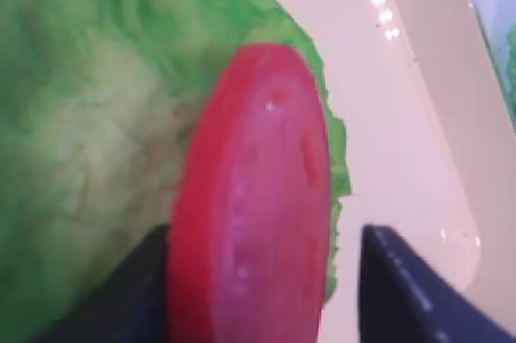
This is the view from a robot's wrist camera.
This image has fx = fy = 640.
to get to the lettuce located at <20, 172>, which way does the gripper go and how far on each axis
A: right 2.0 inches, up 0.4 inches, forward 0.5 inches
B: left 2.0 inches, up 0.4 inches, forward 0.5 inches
B: left 2.0 inches, up 0.4 inches, forward 0.5 inches
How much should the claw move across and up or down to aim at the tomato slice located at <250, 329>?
left 0.2 inches, down 0.1 inches
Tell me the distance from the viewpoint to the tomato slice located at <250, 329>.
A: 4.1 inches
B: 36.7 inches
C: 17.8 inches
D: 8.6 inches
A: 4.1 inches
